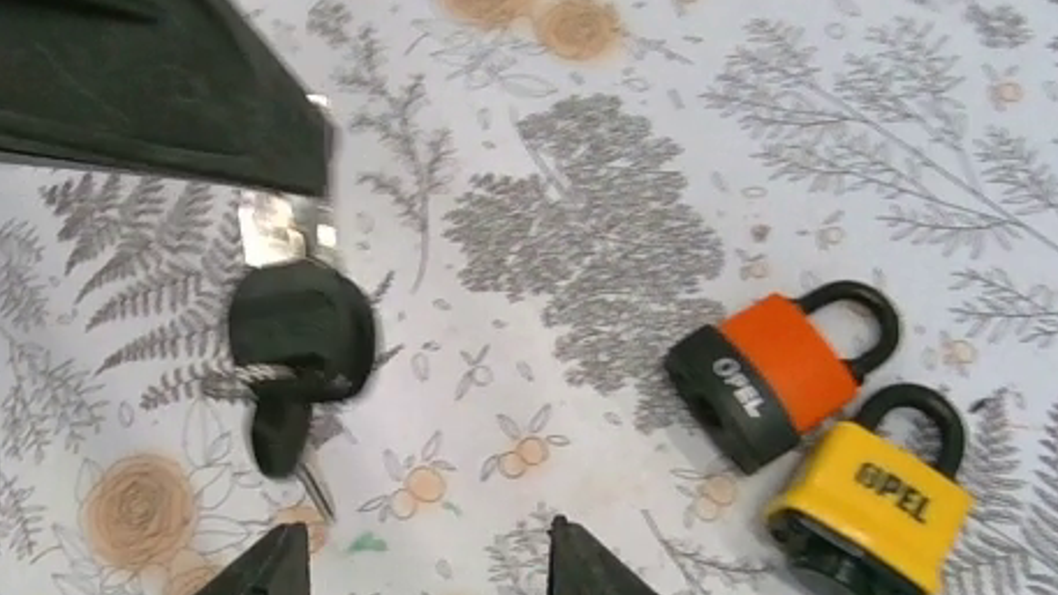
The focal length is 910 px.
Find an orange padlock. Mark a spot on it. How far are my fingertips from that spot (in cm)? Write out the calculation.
Where the fingertips would meet: pixel (427, 544), depth ~ 14.9 cm
Orange padlock: pixel (762, 376), depth ~ 27.2 cm
Forward = object depth - fingertip depth = 27.2 - 14.9 = 12.3 cm
Right of the fingertips ~ 9.9 cm
Down from the fingertips ~ -3.4 cm
Distance = sqrt(forward**2 + right**2 + down**2) = sqrt(12.3**2 + 9.9**2 + (-3.4)**2) = 16.2 cm
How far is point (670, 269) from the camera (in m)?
0.31
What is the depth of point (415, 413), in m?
0.31
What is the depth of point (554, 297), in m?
0.31
